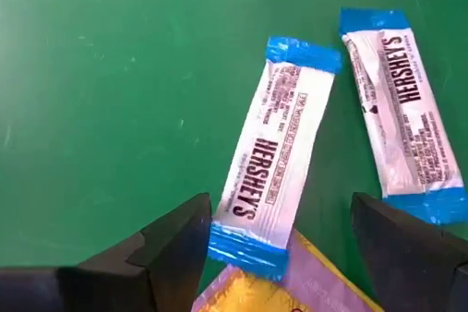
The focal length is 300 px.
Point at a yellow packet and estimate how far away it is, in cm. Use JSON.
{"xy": [274, 296], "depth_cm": 10.2}
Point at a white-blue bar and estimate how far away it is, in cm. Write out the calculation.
Position in the image: (270, 167)
Opposite edges: (242, 269), (305, 43)
Span in pixels = √((305 − 242)² + (269 − 43)²) = 235 px
Physical span ≈ 9.3 cm
Depth = focal length × physical span ÷ span in pixels = 300 × 9.3 ÷ 235 = 11.9 cm
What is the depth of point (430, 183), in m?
0.111
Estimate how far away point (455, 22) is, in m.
0.136
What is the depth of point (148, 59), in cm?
13.7
